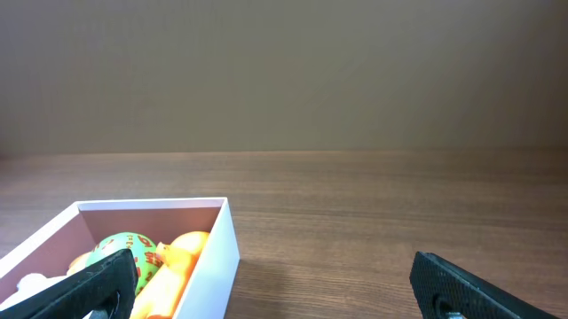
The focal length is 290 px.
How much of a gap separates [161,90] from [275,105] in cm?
26.2

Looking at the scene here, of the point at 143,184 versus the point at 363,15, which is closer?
the point at 363,15

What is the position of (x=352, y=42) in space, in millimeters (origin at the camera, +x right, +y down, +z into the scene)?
(132, -216, 531)

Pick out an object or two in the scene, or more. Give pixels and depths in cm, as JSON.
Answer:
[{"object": "plain wall", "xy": [284, 72], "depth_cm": 57.8}, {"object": "green ball", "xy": [133, 240], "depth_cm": 27.3}, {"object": "container", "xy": [217, 252], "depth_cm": 27.7}]

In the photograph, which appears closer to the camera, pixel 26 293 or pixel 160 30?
pixel 26 293

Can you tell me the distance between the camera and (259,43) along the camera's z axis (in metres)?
0.561

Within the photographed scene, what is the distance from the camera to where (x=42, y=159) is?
0.750 m

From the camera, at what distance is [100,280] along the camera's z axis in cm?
7.5

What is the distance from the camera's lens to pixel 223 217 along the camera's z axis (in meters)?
0.298

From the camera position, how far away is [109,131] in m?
0.718

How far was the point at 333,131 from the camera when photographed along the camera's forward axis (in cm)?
61.8

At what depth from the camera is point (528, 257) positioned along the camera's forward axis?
321mm

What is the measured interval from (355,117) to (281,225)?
301 millimetres

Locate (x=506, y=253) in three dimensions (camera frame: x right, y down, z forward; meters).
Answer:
(0.259, 0.110, 0.329)

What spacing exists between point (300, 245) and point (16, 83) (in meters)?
0.804

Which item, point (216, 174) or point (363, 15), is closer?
point (363, 15)

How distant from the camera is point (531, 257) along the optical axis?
32.0 cm

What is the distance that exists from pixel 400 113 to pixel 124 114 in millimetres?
626
